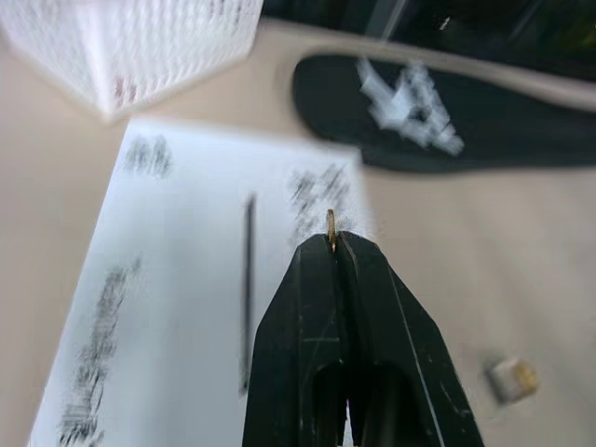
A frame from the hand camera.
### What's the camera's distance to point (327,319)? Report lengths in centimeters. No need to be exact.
6 centimeters

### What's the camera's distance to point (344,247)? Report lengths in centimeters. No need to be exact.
8 centimeters

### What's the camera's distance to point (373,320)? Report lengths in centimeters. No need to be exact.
6 centimeters

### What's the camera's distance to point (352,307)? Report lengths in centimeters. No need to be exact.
7 centimeters

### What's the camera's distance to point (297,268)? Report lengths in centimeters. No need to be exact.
8 centimeters

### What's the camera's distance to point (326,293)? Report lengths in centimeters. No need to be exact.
7 centimeters

